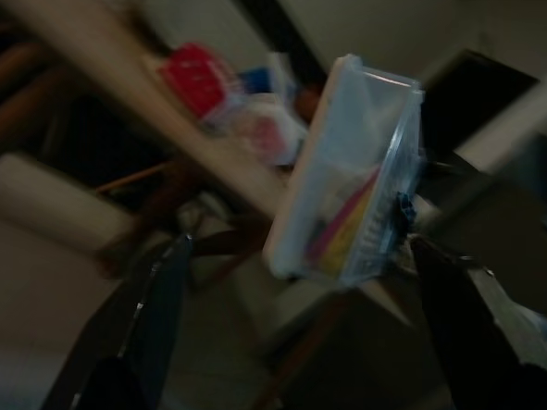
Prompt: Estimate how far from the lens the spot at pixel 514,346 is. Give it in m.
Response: That's 0.066 meters.

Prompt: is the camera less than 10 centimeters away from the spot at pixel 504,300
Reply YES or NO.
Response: YES

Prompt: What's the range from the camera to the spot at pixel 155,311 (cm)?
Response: Looks like 8.0 centimeters.

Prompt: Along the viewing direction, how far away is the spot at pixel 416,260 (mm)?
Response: Estimated at 108 millimeters.

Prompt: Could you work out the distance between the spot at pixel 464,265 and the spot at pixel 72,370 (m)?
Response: I get 0.082 meters.

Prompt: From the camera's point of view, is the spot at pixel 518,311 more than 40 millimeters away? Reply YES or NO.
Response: YES

